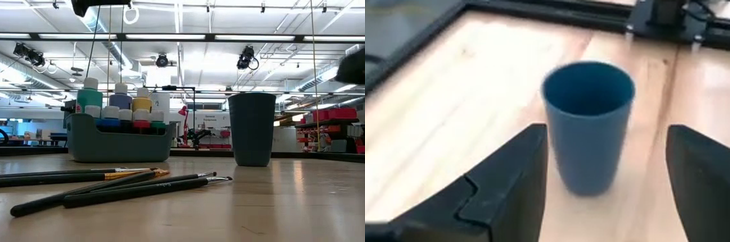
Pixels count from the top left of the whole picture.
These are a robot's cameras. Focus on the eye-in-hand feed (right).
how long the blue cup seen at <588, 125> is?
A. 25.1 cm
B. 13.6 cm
B

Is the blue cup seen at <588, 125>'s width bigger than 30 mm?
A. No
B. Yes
B

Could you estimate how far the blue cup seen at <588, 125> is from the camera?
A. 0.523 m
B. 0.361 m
B

